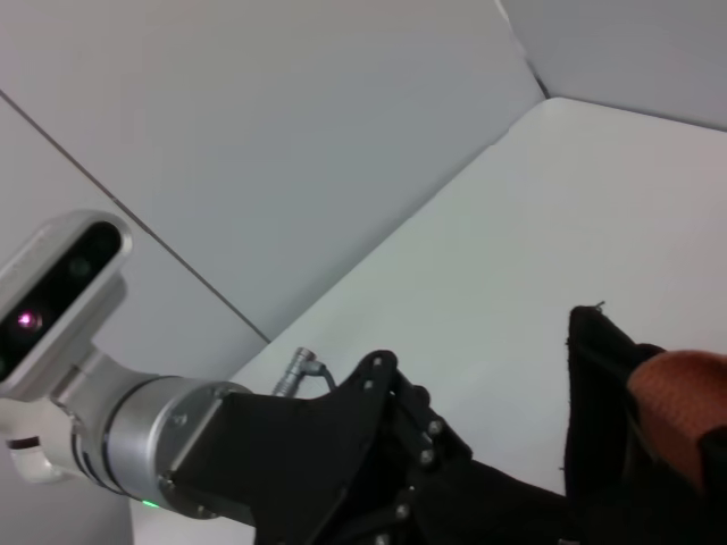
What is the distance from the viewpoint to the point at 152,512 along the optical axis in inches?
25.49

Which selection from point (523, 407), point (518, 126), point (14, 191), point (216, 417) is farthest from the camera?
point (518, 126)

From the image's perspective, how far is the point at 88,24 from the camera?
22.88 inches

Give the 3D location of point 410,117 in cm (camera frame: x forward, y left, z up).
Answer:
(73.2, -4.2, 16.7)

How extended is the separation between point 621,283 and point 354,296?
0.907 feet

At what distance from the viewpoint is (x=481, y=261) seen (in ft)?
2.035

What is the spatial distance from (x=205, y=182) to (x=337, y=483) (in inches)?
20.15

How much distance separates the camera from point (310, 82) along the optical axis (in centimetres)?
67.4

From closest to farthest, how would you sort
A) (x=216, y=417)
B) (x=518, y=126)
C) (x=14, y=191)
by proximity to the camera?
(x=216, y=417)
(x=14, y=191)
(x=518, y=126)

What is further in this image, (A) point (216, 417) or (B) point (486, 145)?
(B) point (486, 145)

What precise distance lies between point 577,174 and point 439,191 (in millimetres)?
184

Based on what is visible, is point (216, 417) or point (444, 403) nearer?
point (216, 417)

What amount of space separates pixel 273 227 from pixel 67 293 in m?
0.448

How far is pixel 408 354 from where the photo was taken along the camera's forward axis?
58.8 centimetres

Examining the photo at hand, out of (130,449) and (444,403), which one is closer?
(130,449)

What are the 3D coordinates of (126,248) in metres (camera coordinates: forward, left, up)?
(0.290, 0.102, 0.011)

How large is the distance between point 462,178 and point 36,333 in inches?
21.39

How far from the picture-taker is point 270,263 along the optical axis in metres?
0.731

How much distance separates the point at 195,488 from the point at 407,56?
1.808 ft

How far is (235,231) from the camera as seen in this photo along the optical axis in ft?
2.304

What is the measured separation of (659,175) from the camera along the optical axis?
57.0cm

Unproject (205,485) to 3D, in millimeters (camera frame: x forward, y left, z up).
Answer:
(248, 60, -76)

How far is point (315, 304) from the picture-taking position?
72.8 cm
